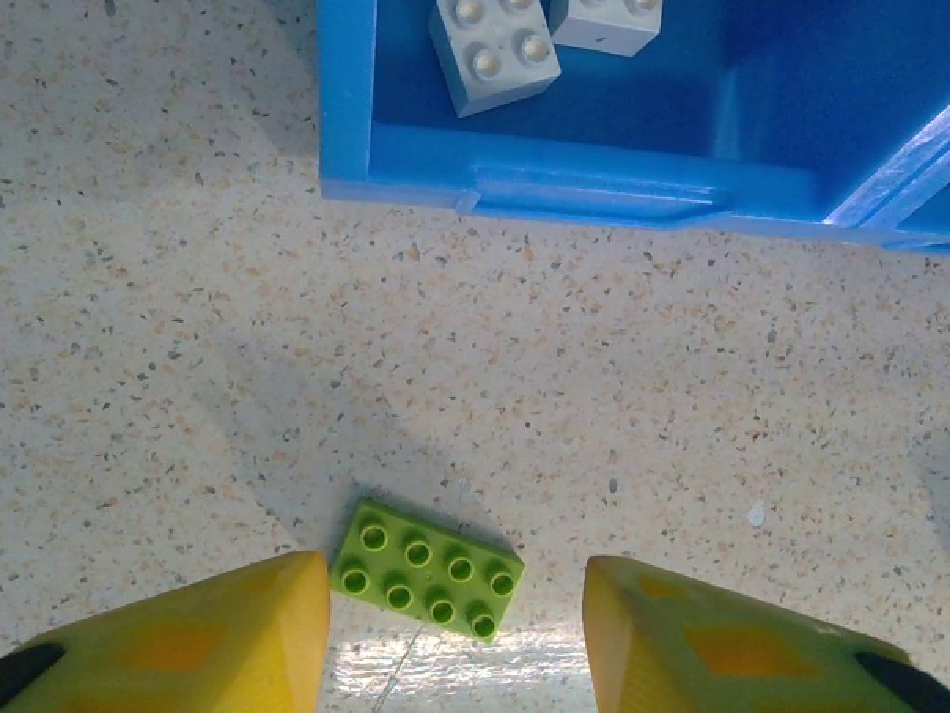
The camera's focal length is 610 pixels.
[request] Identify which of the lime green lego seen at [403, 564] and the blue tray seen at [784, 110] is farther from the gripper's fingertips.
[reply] blue tray
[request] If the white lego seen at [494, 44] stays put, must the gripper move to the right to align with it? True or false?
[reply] True.
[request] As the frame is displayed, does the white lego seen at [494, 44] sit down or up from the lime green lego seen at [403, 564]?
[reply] up
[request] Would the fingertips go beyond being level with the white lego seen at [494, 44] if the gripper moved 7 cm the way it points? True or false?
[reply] False.
